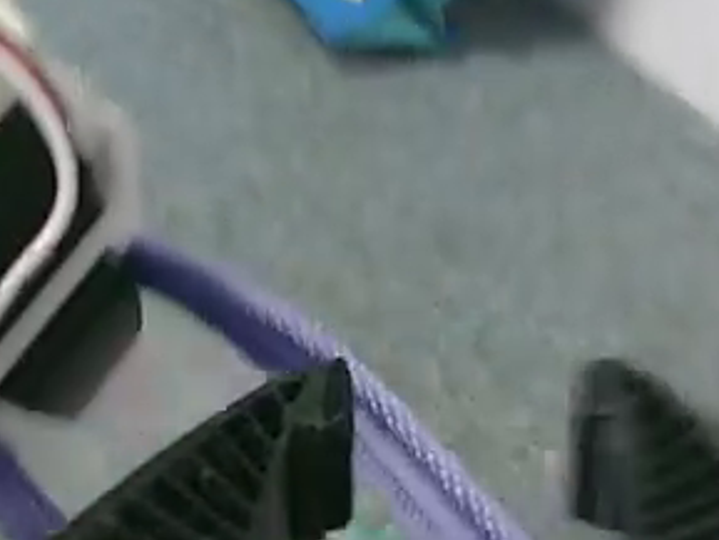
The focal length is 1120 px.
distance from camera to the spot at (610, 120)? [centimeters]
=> 53.6
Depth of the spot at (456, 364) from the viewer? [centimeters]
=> 40.7
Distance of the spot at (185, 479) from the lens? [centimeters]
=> 10.8
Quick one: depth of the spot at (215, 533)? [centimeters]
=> 10.0
